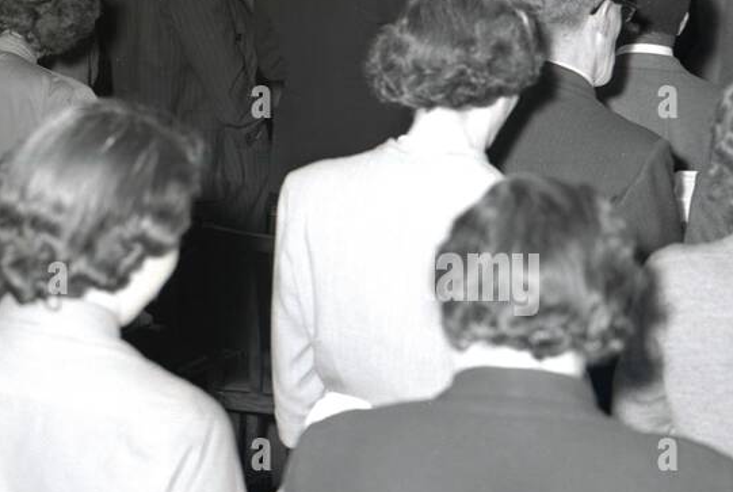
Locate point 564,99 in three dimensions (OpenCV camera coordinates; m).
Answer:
(0.37, -0.27, 3.01)

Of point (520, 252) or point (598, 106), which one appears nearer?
point (520, 252)

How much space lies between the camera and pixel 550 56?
10.1 ft

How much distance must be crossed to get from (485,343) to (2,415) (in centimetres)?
52

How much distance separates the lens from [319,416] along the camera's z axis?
2.42 meters

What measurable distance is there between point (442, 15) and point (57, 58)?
239 cm

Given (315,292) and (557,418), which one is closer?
(557,418)

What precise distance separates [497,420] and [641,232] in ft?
4.25

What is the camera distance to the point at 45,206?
177 centimetres

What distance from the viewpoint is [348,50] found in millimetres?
4813

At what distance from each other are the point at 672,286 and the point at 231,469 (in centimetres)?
73

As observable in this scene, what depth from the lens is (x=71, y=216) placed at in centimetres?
177

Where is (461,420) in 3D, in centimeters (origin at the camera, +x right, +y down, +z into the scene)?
(10, 18, 163)

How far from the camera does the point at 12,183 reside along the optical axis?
1.81 meters

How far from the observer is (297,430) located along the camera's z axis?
8.77 ft

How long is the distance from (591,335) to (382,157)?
90 cm

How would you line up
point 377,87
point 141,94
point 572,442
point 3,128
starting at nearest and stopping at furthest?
1. point 572,442
2. point 377,87
3. point 3,128
4. point 141,94

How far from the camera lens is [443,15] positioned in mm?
2531

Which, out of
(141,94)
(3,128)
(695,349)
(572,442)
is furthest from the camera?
(141,94)

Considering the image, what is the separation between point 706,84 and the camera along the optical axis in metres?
3.75

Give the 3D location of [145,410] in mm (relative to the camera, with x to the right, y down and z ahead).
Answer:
(-231, 172, 1714)

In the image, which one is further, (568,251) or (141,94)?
(141,94)

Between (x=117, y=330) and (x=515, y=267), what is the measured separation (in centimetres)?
46
